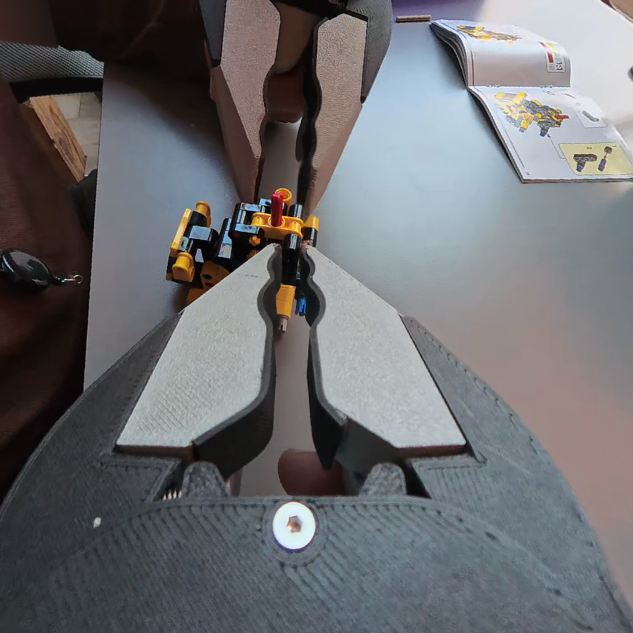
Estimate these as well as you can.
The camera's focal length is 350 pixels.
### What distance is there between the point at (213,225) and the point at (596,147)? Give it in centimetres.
30.4 cm.

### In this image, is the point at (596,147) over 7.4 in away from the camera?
Yes.

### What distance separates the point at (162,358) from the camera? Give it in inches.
3.2 in.

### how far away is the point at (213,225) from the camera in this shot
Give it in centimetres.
21.3 cm.

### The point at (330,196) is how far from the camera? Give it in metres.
0.235 m.

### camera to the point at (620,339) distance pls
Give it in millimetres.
212 mm.

